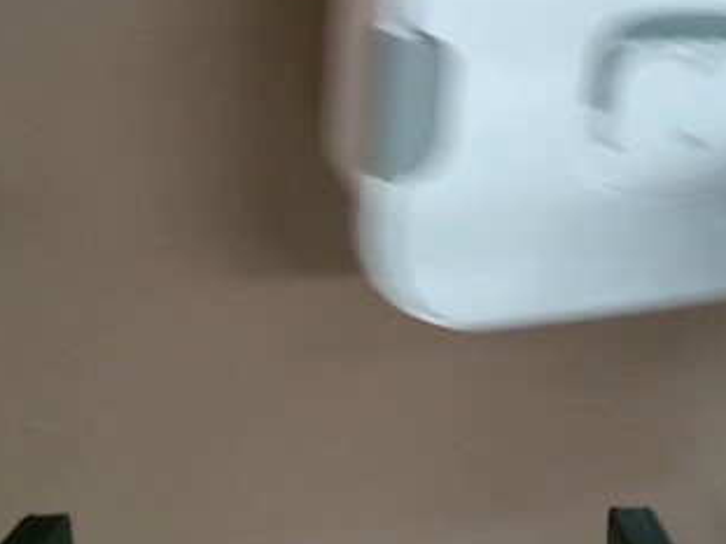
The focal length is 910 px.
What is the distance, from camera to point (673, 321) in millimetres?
729

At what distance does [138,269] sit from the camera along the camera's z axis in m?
0.551

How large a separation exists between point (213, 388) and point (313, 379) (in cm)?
6.9

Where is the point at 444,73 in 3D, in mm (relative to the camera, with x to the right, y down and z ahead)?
(36, -87, 391)

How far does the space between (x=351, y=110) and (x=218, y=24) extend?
0.137 metres

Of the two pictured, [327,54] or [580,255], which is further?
[327,54]

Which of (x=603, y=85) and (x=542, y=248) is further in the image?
(x=542, y=248)

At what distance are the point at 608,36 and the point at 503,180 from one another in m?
0.084

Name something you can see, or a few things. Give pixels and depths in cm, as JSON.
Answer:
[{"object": "box", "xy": [631, 82], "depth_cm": 42.9}]

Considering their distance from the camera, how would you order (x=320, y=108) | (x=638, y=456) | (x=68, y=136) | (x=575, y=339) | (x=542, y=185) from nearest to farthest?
(x=542, y=185) → (x=68, y=136) → (x=320, y=108) → (x=575, y=339) → (x=638, y=456)

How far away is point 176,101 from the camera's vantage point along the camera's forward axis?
514 millimetres

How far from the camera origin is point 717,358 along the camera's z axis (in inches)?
30.14

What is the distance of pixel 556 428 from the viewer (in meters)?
0.734

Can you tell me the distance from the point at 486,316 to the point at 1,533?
350mm

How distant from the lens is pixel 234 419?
24.41 inches

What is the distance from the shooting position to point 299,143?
55.1 cm

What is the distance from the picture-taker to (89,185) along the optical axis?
518 millimetres

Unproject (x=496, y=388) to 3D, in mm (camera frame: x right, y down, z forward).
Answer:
(101, 87, 692)
